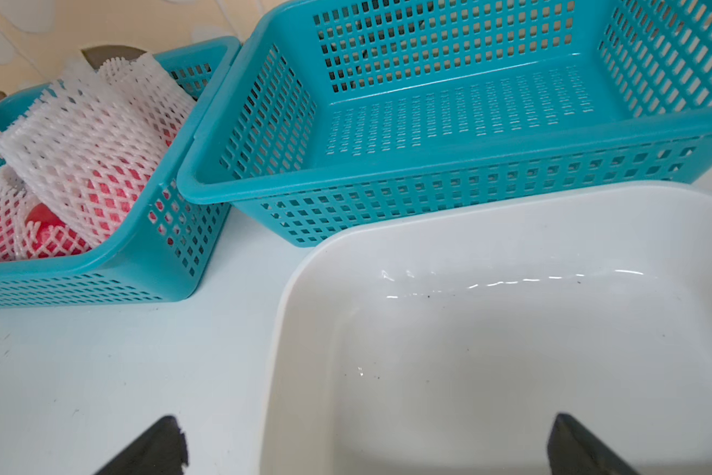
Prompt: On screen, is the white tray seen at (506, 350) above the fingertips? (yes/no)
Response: yes

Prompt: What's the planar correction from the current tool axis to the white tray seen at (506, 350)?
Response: right 89 mm; down 72 mm

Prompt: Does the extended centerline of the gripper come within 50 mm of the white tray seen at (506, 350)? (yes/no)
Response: no

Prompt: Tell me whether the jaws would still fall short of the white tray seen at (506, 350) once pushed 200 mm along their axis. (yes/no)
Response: no

